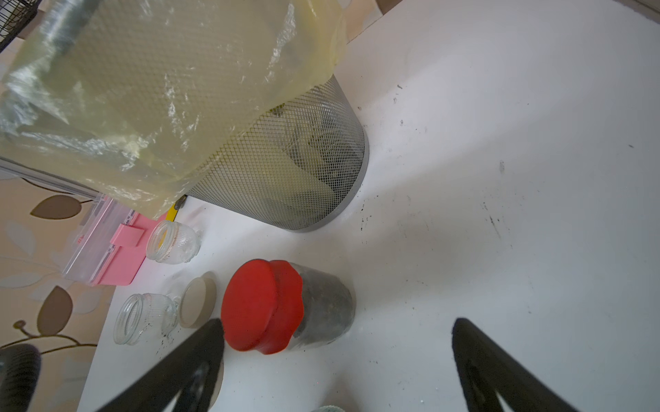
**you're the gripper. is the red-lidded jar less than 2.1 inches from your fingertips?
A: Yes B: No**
B

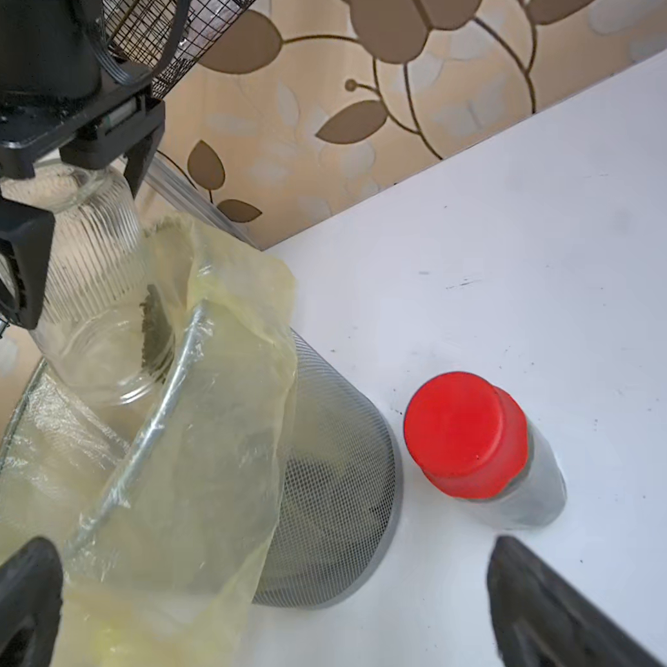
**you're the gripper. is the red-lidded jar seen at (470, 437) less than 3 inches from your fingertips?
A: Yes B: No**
B

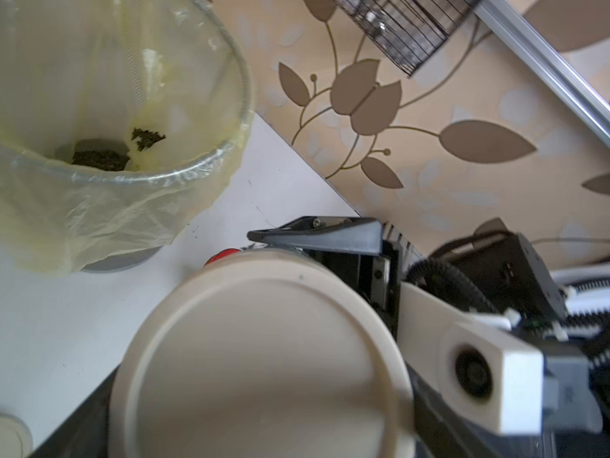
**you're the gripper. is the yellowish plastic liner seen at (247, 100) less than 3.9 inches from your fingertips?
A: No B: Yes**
A

